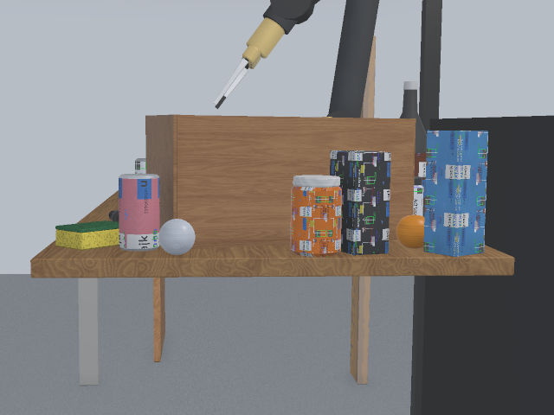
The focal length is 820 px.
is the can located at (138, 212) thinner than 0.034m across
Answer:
No
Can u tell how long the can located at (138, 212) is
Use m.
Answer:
0.12m
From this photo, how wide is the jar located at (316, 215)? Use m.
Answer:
0.08m
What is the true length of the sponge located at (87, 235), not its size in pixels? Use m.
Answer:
0.10m
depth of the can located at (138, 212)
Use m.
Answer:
1.31m
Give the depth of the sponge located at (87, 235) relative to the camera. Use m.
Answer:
1.32m
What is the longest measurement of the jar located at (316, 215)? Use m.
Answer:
0.13m
